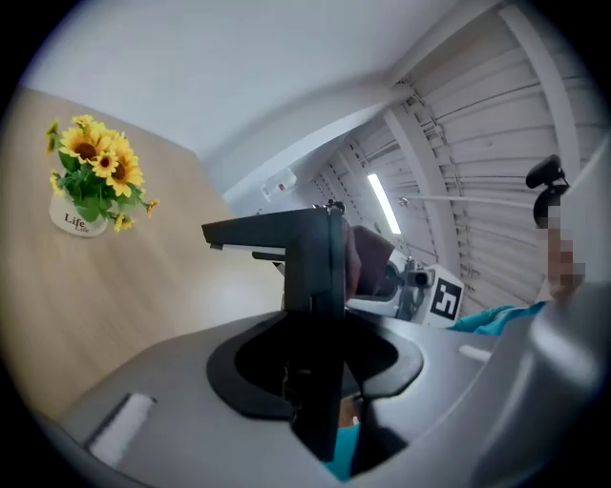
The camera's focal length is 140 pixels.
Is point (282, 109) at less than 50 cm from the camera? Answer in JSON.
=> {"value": false}
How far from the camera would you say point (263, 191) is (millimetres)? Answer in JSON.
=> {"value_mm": 1763}
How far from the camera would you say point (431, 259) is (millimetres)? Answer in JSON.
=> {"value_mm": 2616}
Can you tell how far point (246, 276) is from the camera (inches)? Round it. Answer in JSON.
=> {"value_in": 22}
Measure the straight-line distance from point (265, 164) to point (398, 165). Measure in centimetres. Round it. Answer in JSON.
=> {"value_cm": 224}
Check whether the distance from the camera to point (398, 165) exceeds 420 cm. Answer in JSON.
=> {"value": false}
